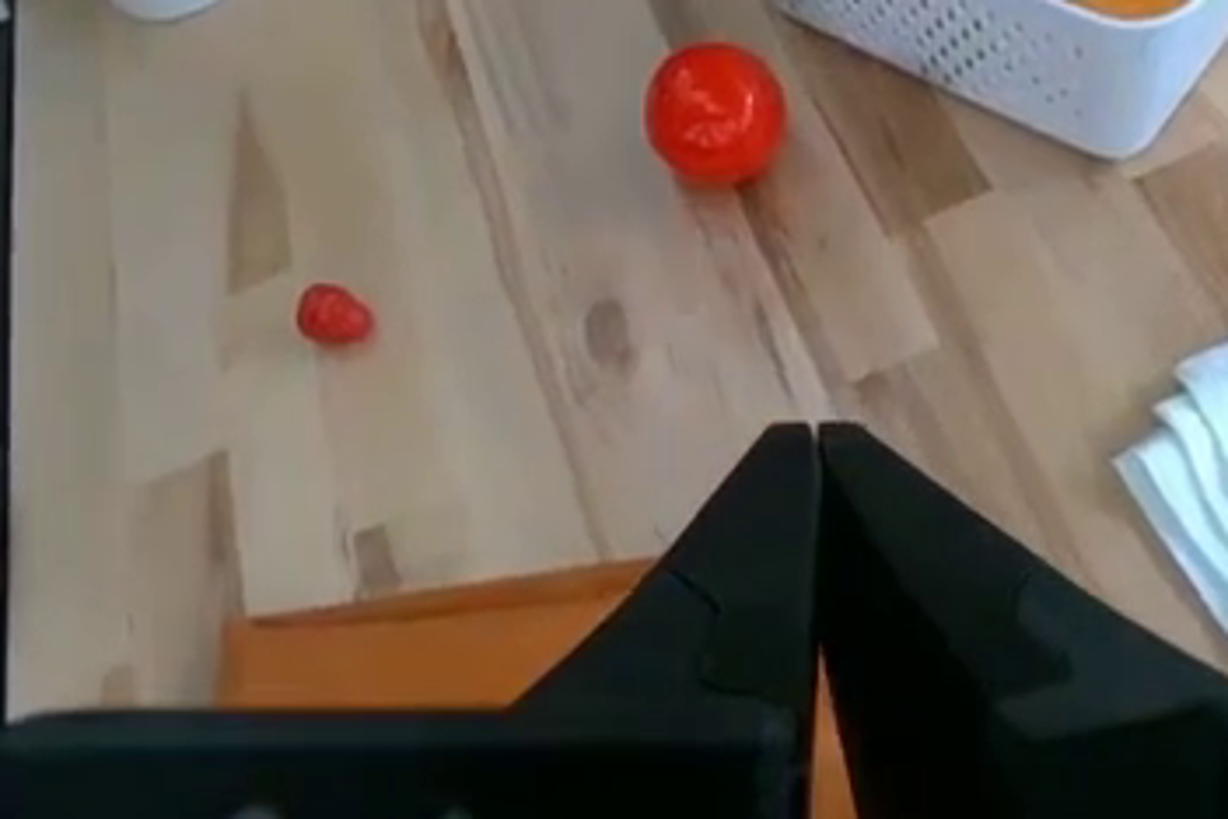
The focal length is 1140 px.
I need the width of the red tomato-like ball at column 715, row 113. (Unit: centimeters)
5.3 cm
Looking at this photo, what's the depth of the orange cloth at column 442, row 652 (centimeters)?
37.0 cm
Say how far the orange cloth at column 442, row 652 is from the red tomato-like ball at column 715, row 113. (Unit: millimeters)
211 mm
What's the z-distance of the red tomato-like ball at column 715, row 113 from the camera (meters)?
0.424 m
